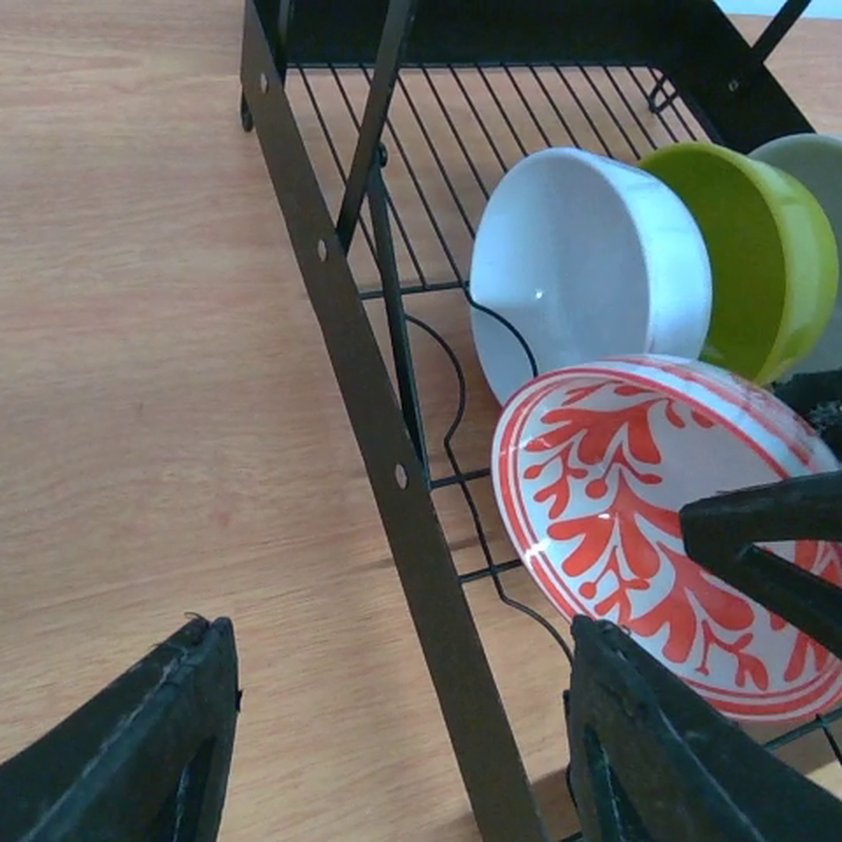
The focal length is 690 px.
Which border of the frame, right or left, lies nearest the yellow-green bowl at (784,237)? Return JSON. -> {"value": "right"}
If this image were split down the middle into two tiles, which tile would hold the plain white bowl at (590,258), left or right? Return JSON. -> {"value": "right"}
